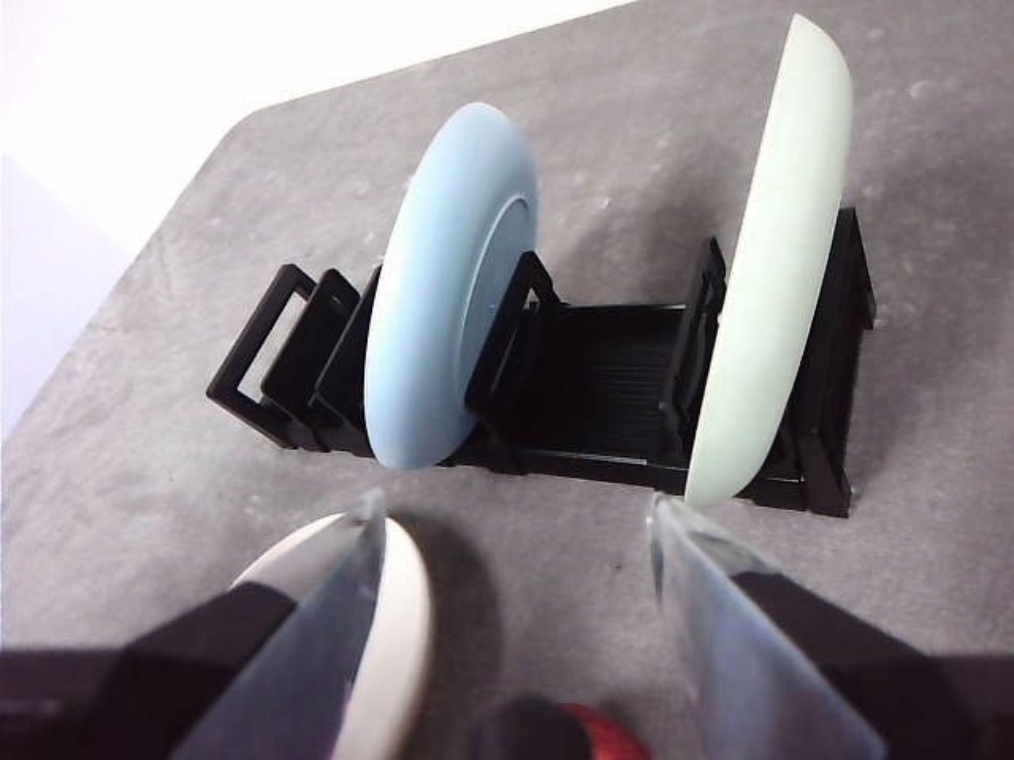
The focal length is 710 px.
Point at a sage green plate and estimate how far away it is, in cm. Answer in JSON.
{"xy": [769, 269], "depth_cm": 21.4}
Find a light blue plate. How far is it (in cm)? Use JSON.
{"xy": [453, 287], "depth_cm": 31.2}
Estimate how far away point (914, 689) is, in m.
0.061
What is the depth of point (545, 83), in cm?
66.8
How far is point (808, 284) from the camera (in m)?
0.227
